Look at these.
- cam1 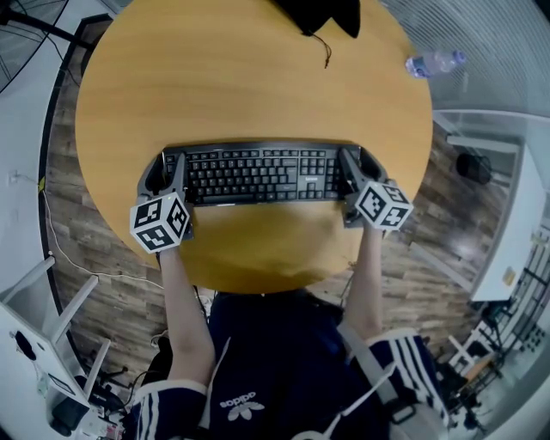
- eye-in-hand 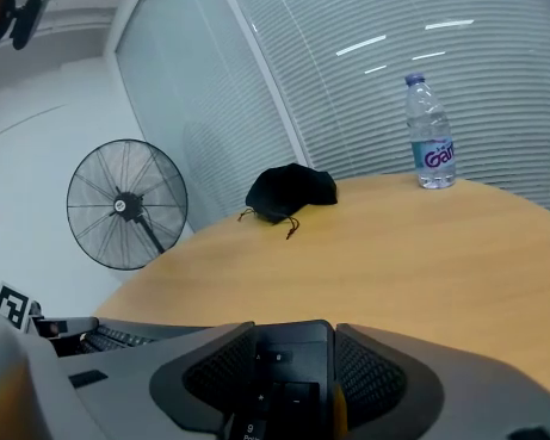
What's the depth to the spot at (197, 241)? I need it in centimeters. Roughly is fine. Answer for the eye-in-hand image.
57 cm
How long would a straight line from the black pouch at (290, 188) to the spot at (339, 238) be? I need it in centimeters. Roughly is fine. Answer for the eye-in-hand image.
20 cm
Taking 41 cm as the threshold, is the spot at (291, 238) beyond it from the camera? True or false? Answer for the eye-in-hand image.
False
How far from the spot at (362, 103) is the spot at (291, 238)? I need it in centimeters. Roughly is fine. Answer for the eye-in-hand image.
49 cm
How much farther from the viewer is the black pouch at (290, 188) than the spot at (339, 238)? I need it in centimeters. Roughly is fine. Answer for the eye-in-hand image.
16 cm
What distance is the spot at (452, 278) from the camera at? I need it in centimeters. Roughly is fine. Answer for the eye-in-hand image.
10 cm
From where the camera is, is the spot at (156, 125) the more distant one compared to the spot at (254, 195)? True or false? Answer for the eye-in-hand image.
True
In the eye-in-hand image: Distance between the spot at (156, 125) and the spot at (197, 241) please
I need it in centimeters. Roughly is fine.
95 cm
